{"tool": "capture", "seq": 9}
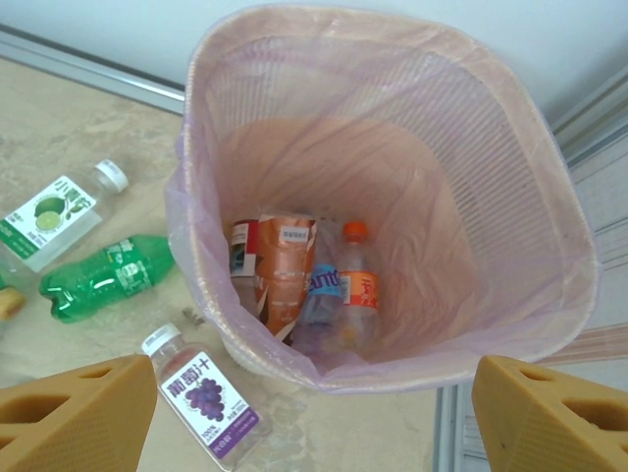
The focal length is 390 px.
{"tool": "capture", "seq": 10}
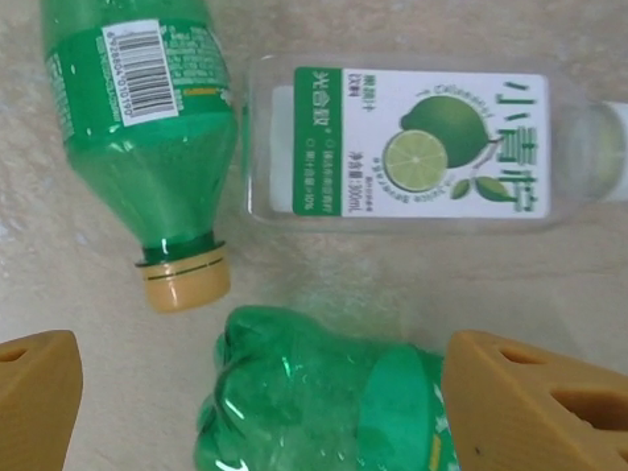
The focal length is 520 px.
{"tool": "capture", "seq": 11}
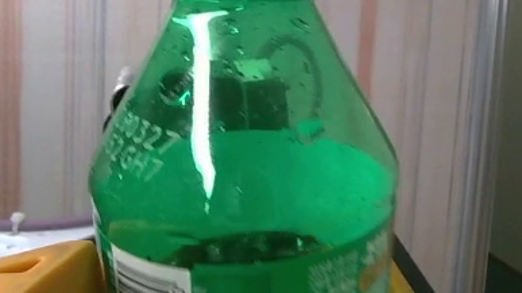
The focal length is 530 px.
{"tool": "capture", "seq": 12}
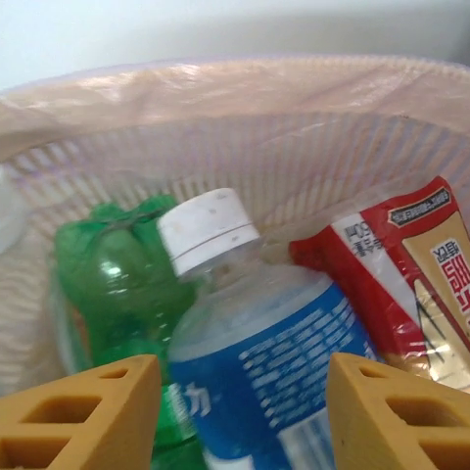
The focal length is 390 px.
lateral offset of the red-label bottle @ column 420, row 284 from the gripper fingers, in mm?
57 right
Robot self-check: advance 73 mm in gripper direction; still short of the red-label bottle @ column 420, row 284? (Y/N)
N
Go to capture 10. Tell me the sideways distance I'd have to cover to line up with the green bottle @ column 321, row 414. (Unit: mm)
19 right
